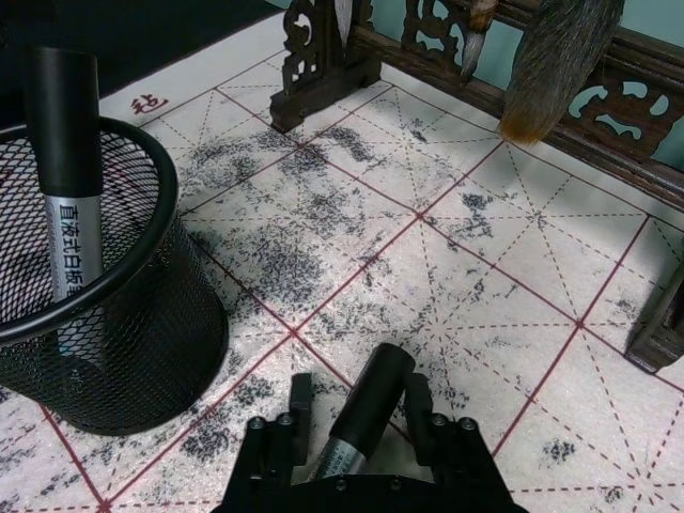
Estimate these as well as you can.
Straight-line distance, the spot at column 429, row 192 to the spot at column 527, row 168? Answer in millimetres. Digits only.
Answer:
71
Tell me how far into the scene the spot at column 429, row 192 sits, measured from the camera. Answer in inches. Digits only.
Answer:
10.2
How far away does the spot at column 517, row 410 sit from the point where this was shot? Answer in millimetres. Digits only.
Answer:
181
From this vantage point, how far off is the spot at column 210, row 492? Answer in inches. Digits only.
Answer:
6.4
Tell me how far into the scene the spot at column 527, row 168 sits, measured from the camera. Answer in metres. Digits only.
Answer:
0.272
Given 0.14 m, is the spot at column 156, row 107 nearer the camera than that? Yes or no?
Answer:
No
